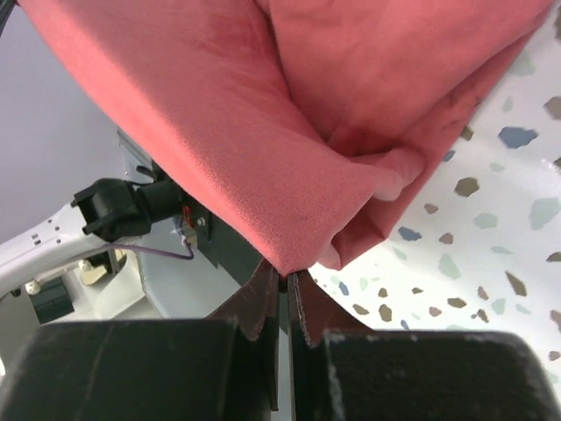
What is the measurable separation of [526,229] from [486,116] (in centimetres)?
7.2

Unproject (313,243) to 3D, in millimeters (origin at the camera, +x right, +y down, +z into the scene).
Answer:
(9, 10, 123)

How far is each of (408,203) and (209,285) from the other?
46.2 centimetres

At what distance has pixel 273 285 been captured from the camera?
0.340 ft

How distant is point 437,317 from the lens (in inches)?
10.75

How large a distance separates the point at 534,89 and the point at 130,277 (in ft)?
11.69

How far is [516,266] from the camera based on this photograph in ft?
0.70

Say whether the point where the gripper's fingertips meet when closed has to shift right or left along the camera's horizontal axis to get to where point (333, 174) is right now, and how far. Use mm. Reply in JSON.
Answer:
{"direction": "right", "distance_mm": 21}

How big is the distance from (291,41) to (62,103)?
600mm

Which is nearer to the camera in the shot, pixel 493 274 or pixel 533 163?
pixel 533 163

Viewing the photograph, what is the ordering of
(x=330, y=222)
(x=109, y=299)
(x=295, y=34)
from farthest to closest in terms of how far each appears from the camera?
1. (x=109, y=299)
2. (x=295, y=34)
3. (x=330, y=222)

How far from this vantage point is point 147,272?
976 mm

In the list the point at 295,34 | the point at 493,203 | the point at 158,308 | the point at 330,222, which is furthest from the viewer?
the point at 158,308

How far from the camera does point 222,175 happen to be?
132 millimetres

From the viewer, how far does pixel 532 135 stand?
187 mm

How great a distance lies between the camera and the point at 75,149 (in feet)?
2.33

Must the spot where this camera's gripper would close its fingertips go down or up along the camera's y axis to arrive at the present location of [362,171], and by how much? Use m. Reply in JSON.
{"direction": "up", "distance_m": 0.038}

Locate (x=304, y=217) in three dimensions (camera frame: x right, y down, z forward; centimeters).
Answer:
(0.6, 0.0, 12.7)

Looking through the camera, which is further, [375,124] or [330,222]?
[375,124]

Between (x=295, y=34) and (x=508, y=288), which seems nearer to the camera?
(x=508, y=288)

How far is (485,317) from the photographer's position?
0.24 meters

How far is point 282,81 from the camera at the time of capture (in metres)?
0.25

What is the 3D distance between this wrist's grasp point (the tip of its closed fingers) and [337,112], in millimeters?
134

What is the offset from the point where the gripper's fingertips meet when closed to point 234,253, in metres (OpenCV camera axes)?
(-0.075, 0.036, 0.352)

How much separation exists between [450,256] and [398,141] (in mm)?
94

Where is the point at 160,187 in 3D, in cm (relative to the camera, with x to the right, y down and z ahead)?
(-20.0, -4.5, 54.4)

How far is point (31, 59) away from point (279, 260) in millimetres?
705
